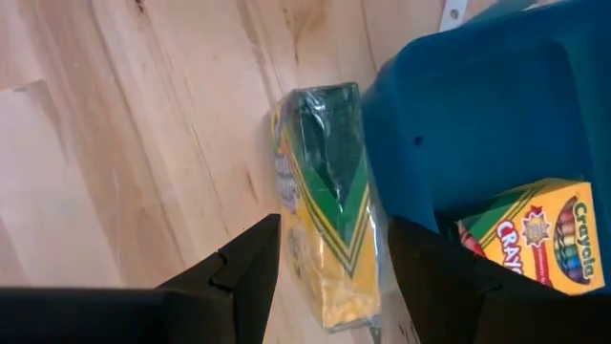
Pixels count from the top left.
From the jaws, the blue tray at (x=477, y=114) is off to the right as seen in the photo.
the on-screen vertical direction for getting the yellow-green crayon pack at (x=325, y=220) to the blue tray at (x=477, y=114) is up
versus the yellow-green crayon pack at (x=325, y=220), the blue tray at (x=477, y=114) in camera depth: farther
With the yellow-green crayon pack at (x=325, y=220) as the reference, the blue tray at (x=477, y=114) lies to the right in the picture.
